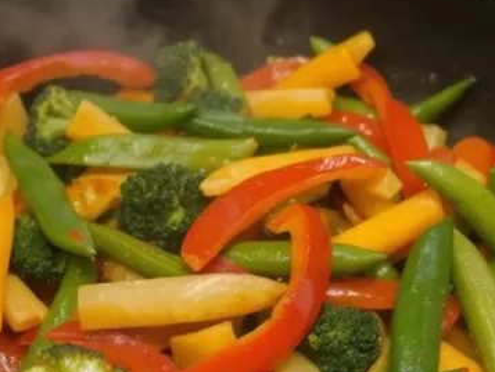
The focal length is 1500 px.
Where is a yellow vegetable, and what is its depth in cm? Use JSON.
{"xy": [175, 300], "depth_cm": 47.6}
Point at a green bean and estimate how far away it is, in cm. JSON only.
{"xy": [492, 326], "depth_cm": 48.8}
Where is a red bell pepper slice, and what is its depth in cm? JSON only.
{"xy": [244, 350], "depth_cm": 45.8}
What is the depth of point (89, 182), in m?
0.54
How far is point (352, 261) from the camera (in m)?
0.50
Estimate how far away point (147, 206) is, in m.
0.51
